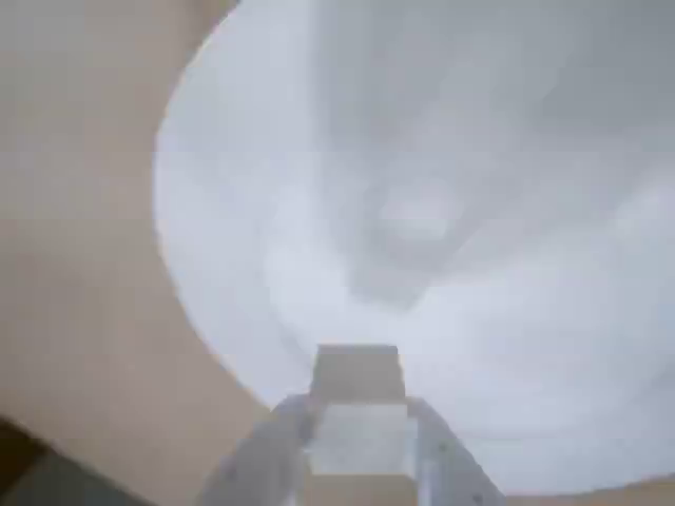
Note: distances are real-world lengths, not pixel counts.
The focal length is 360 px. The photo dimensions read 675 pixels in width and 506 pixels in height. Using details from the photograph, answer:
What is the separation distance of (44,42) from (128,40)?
0.038 m

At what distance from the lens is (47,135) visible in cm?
16.2

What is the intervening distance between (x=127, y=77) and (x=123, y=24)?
0.017 metres

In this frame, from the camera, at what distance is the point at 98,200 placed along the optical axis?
6.85 inches

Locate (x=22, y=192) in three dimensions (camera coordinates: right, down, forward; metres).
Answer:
(-0.144, -0.043, 0.185)

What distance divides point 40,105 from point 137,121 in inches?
1.87

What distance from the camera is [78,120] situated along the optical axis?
0.153 metres

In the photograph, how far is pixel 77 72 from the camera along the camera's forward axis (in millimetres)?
141

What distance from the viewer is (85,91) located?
5.69 inches

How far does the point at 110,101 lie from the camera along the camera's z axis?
14.4 cm

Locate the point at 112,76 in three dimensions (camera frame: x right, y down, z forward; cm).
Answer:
(-7.4, -7.5, 13.8)

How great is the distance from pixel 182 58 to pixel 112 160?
2.27 inches

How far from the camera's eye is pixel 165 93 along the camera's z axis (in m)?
0.136

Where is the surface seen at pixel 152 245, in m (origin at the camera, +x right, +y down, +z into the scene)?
(-0.076, -0.016, 0.179)

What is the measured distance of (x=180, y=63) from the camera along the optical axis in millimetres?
129

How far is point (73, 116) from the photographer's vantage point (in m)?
0.153
